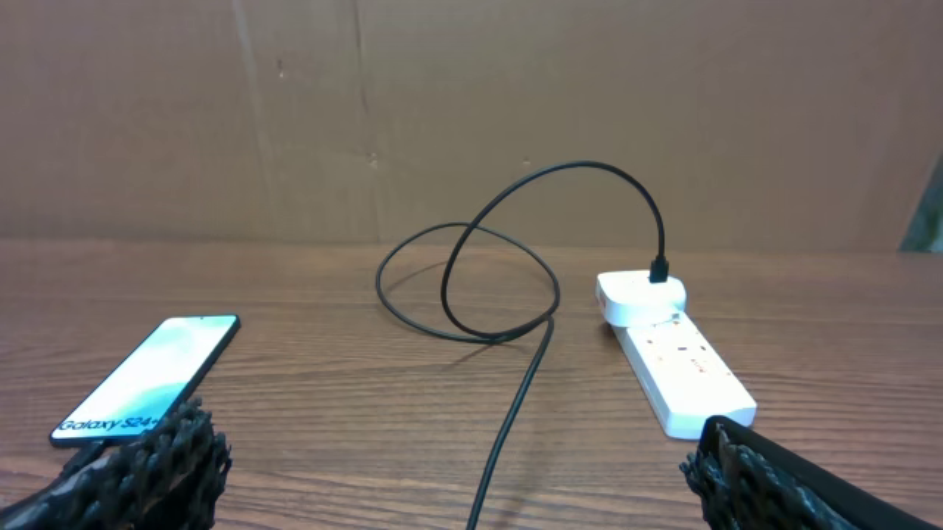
In 3D, how far are the fingertips from the small elongated white power strip (inches)?

11.7 inches

left or right to line up w/ the phone?

Left

Depth estimate for the phone, please. (in inches)

15.3 inches

